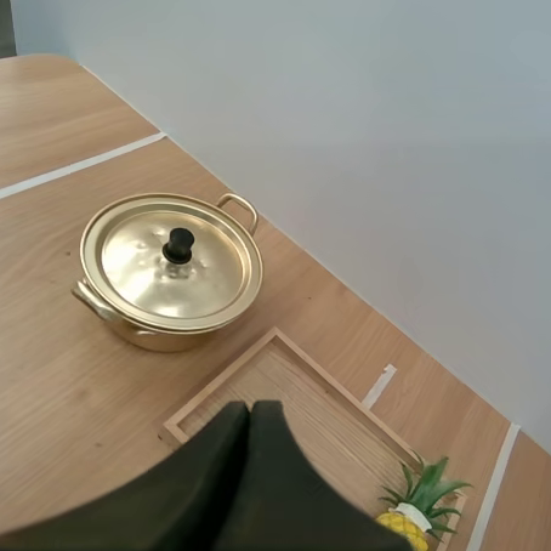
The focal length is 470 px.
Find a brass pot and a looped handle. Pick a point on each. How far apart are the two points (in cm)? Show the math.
Brass pot: at (172, 267), depth ≈ 43.8 cm
Looped handle: at (226, 198), depth ≈ 51.3 cm
Offset in the image plane ≈ 8.7 cm
Depth offset = 51.3 − 43.8 = 7.5 cm
Straight-line distance = √(offset in the image plane² + depth offset²) = √(8.7² + 7.5²) = 11.5 cm
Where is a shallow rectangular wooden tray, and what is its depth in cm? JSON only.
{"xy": [356, 453], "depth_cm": 46.8}
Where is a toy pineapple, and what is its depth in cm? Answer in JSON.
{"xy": [415, 516], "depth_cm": 39.1}
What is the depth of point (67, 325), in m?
0.445
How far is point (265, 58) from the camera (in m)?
0.524
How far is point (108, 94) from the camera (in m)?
0.684
